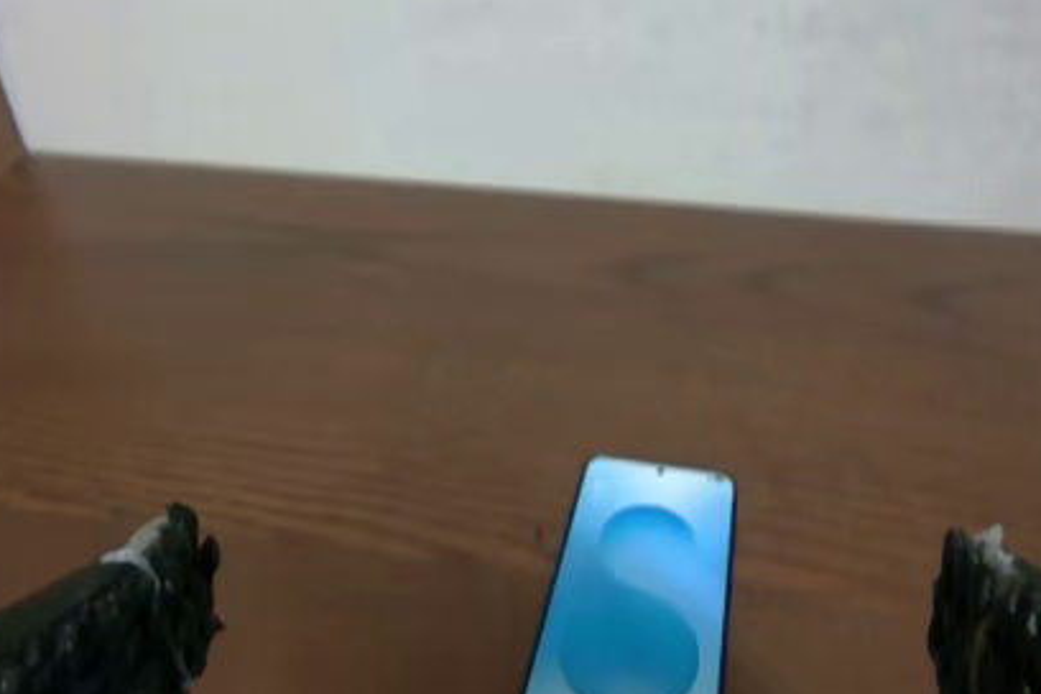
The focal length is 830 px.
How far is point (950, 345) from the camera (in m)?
0.51
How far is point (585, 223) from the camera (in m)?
0.63
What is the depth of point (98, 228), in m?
0.60
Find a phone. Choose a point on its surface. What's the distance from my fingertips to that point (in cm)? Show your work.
Where the fingertips would meet: at (572, 582), depth ≈ 9.5 cm
Phone: at (628, 667), depth ≈ 32.2 cm
Forward = object depth - fingertip depth = 32.2 - 9.5 = 22.7 cm
Right of the fingertips ≈ 2.0 cm
Down from the fingertips ≈ 11.3 cm
Distance = √(forward² + right² + down²) = √(22.7² + 2.0² + 11.3²) = 25.4 cm
